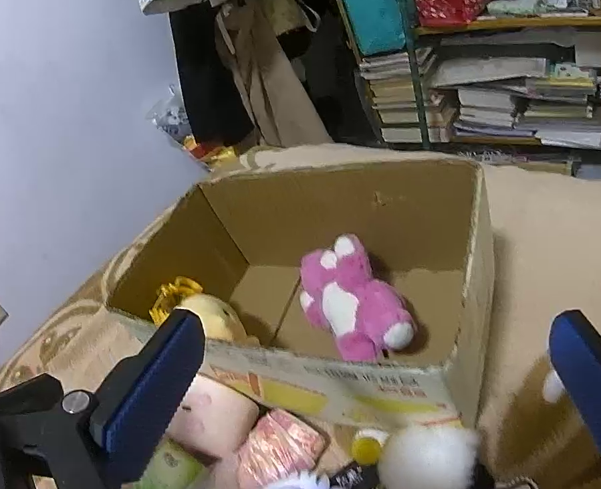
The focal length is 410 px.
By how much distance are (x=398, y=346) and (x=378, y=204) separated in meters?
0.103

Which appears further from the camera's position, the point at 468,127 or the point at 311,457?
the point at 468,127

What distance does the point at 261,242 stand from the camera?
15.04 inches

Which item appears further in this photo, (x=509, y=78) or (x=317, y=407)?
(x=509, y=78)

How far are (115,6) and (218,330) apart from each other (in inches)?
49.64

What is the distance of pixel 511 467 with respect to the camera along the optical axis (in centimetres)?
19.7

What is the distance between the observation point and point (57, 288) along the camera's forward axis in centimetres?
120.4

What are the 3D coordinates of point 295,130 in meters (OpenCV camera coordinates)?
(-0.019, -0.345, 1.233)

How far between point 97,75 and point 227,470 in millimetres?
1247

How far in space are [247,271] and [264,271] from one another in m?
0.021

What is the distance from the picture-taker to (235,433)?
267mm

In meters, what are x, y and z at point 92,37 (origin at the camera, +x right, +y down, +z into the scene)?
(-0.689, -0.611, 1.065)

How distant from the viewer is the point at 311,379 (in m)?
0.208

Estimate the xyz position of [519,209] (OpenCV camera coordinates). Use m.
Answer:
(0.202, -0.029, 0.345)

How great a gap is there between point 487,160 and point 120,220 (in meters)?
1.164

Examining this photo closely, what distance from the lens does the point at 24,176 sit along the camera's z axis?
1.054m

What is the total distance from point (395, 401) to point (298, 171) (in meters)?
0.179

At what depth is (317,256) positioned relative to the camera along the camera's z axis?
32.5 cm

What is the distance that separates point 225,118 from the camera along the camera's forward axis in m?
1.170

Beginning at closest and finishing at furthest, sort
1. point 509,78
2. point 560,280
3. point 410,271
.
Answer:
1. point 560,280
2. point 410,271
3. point 509,78

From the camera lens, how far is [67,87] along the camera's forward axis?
106.9cm

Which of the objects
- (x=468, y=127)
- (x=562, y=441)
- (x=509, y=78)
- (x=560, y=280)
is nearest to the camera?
(x=562, y=441)

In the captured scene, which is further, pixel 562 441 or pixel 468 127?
pixel 468 127
